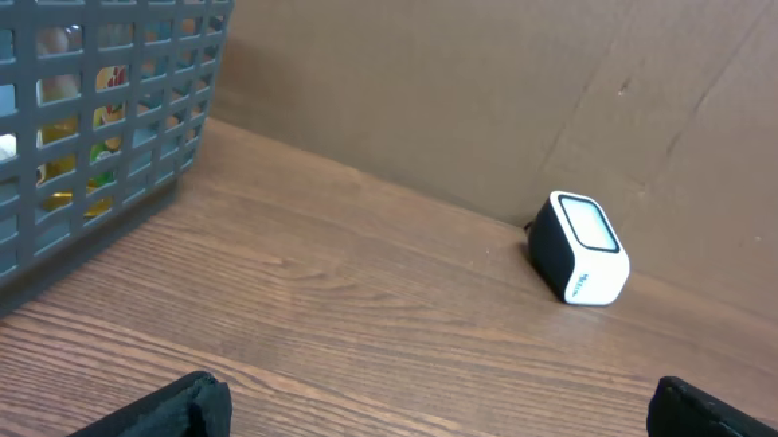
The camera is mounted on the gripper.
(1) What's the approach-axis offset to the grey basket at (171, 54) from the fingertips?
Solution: 233 millimeters.
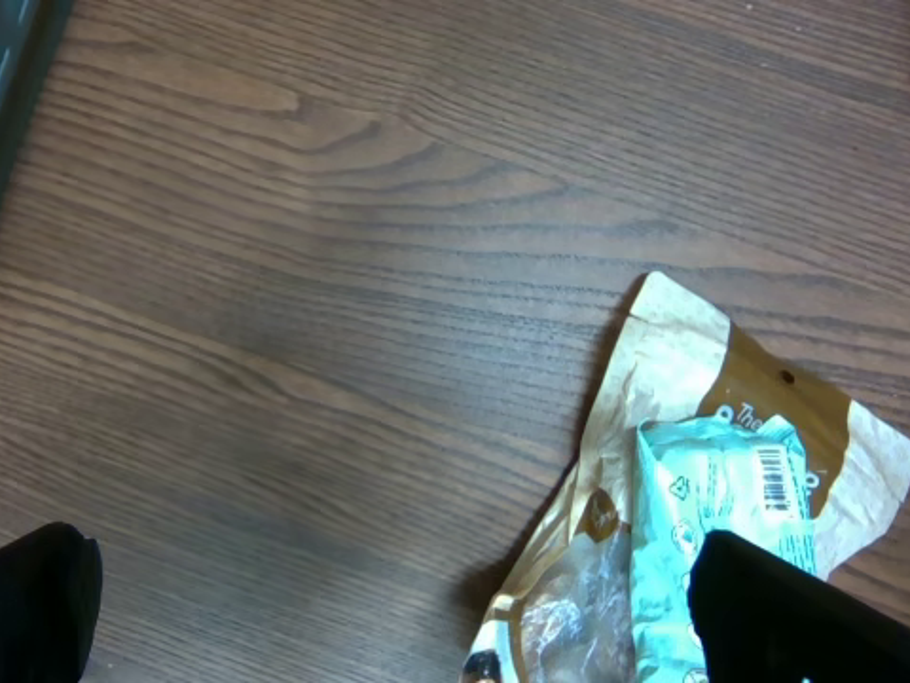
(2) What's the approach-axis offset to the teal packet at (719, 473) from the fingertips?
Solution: 121 millimeters.
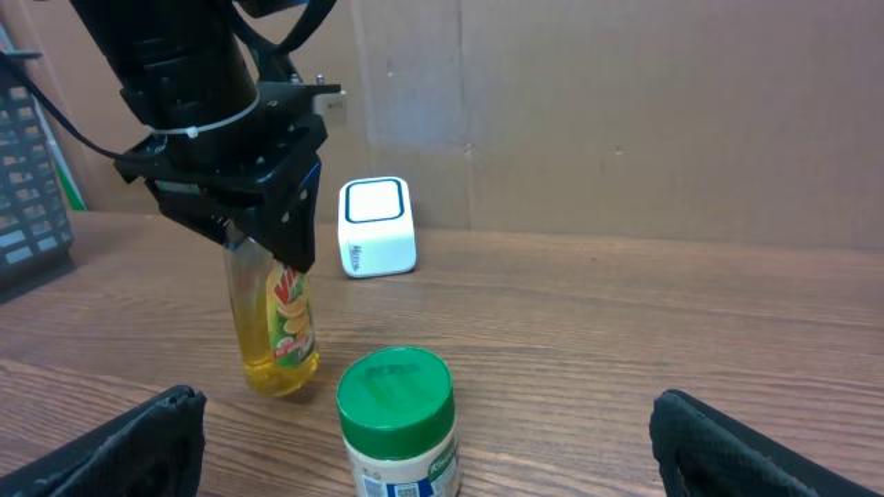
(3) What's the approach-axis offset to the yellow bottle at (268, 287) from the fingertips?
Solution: 182 millimeters.
